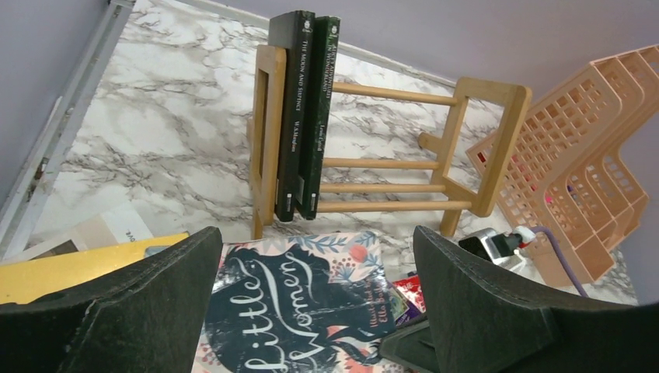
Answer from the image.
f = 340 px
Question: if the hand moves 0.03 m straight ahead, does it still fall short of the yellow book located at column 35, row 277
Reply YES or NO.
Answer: YES

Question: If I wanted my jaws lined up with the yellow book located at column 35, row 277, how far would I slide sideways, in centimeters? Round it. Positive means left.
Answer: +27

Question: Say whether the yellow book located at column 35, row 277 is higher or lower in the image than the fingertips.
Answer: lower

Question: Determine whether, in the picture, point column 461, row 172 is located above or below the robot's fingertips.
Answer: above

